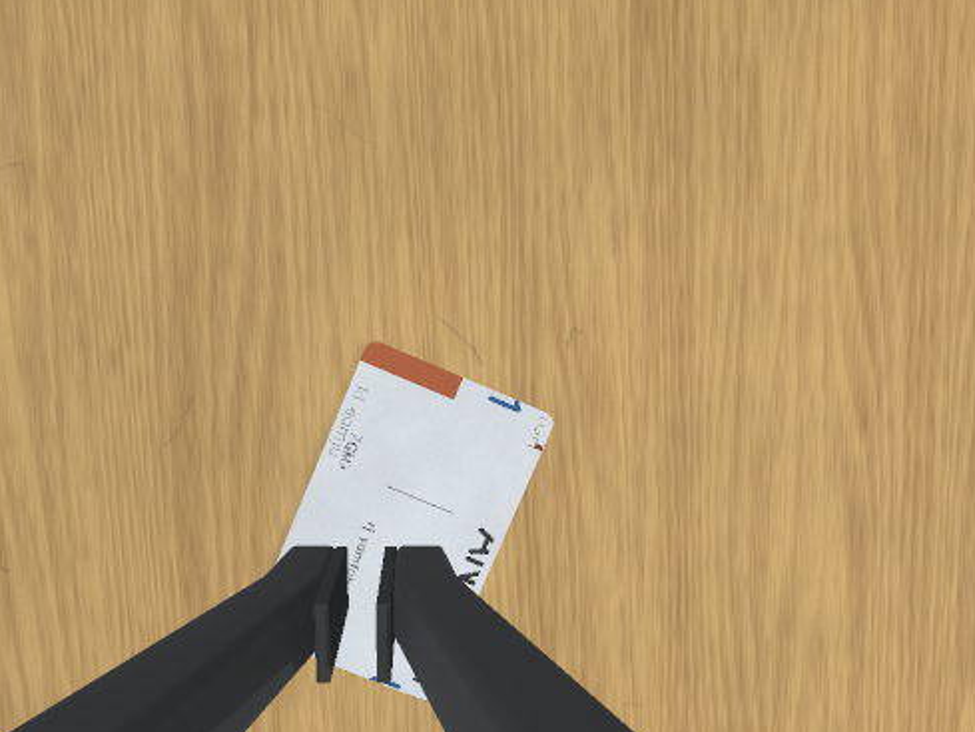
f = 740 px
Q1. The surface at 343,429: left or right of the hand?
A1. Left

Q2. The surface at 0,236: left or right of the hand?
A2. Left

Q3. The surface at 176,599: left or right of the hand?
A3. Left

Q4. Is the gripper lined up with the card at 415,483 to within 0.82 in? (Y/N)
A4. Y

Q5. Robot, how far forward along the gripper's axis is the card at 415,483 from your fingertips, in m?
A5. 0.064 m

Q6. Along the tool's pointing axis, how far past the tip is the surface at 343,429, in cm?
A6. 6.4 cm

